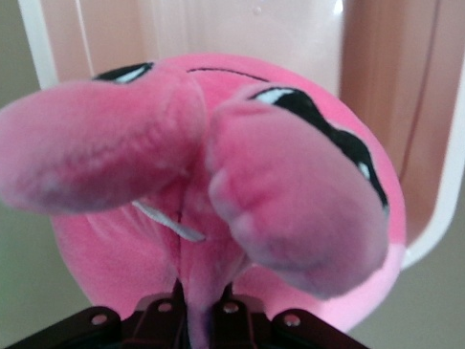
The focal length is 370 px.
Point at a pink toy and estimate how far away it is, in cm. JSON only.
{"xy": [200, 169], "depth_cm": 11.9}
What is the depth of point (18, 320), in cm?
48.4
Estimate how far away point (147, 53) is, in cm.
33.1
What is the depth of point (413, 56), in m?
0.247
